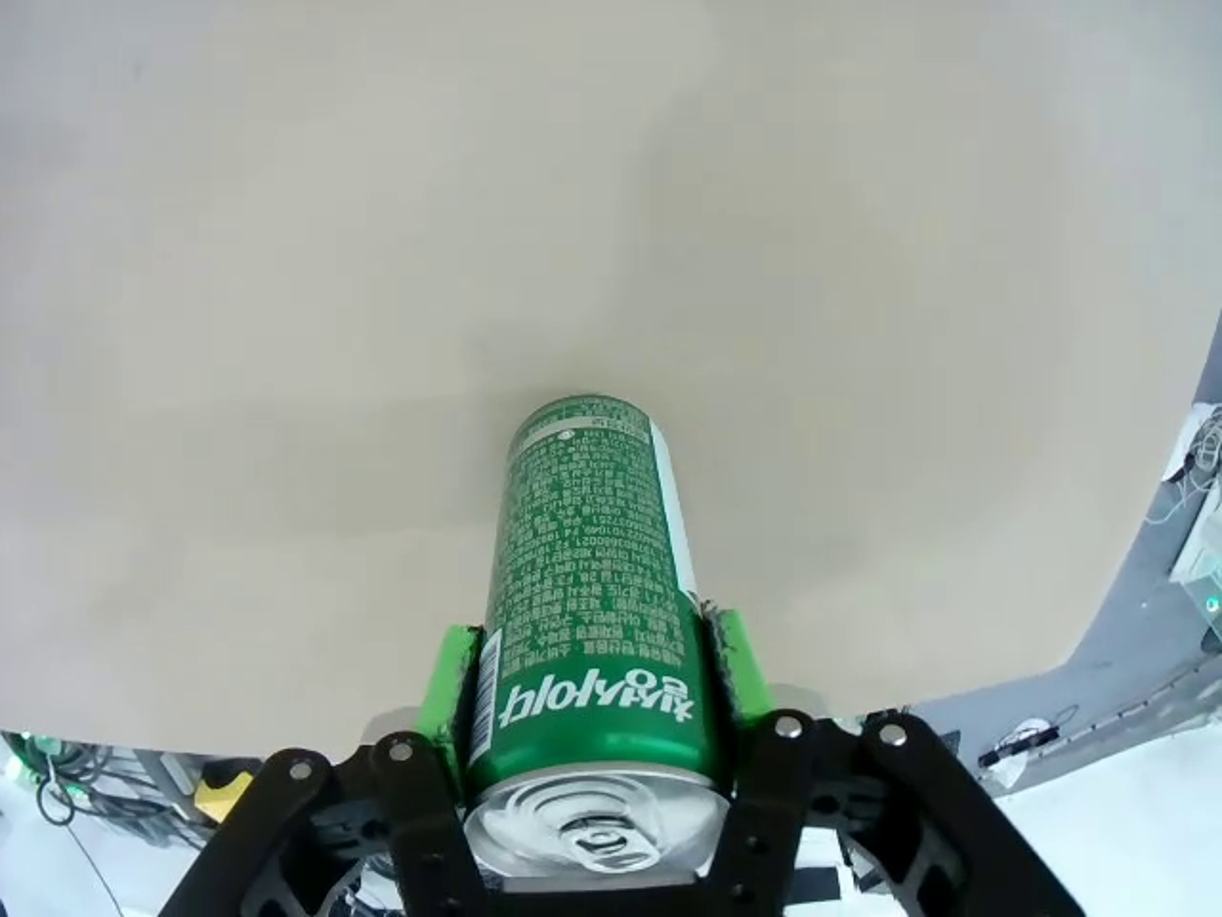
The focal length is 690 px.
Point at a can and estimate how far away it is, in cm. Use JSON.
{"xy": [596, 759], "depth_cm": 10.6}
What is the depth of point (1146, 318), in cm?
20.0
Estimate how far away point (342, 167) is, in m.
0.164
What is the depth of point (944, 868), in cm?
8.5
